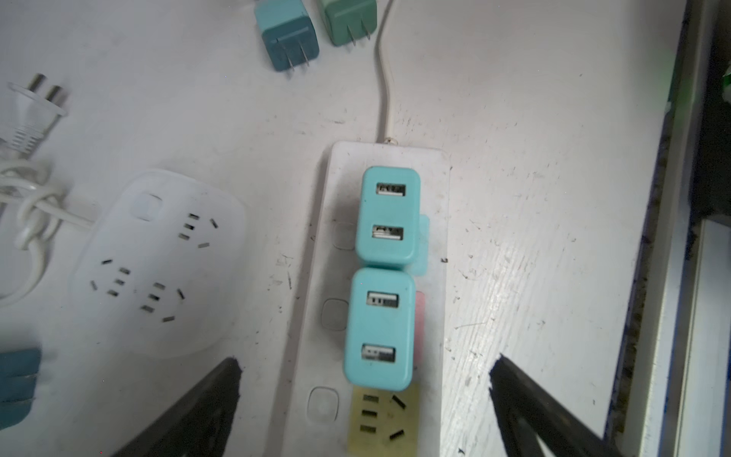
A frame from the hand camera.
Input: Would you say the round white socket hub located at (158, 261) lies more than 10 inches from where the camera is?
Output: No
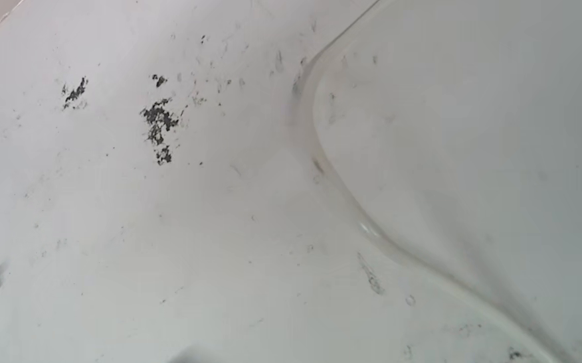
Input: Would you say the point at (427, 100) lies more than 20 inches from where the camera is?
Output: No
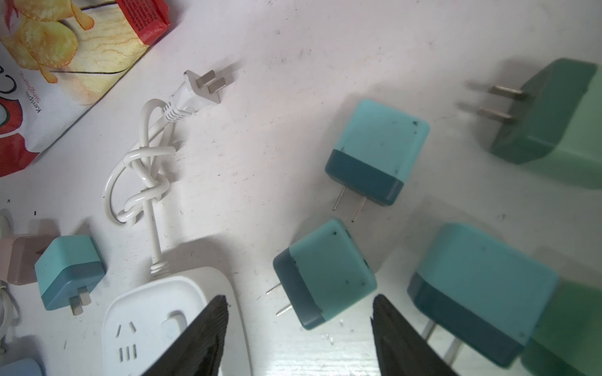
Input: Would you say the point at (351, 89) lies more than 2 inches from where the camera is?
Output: Yes
